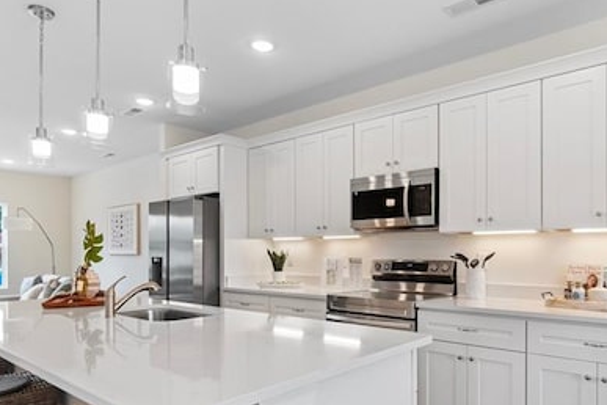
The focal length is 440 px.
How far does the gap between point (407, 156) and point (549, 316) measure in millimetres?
1634

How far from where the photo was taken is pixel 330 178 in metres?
3.99

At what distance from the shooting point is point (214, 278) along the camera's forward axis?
4559mm

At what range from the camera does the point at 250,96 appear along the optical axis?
4543 millimetres

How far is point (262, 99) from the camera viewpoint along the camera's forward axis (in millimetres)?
4624

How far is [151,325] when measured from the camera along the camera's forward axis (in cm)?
198

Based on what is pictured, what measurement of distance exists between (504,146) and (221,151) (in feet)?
9.17

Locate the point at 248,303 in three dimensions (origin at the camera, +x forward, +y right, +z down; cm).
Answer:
(413, -50, 96)

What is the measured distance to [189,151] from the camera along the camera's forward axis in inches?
199

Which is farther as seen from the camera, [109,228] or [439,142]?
[109,228]

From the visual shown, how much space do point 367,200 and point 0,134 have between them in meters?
5.05

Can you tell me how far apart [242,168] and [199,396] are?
12.8 ft

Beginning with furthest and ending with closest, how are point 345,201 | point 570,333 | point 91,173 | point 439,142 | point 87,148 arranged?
1. point 91,173
2. point 87,148
3. point 345,201
4. point 439,142
5. point 570,333

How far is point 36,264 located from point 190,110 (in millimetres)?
8172

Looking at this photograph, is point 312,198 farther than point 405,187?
Yes

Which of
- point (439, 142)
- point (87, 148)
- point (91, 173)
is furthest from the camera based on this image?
point (91, 173)

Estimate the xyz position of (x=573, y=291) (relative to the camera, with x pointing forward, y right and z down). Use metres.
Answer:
(2.50, 1.65, 0.54)

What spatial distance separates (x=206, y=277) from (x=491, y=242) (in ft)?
9.11

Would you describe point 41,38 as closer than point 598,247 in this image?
No

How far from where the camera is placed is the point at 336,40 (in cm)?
334

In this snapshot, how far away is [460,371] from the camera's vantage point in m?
2.57

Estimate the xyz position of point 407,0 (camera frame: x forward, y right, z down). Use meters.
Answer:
(2.78, 0.64, -1.21)

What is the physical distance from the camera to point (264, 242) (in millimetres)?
4869
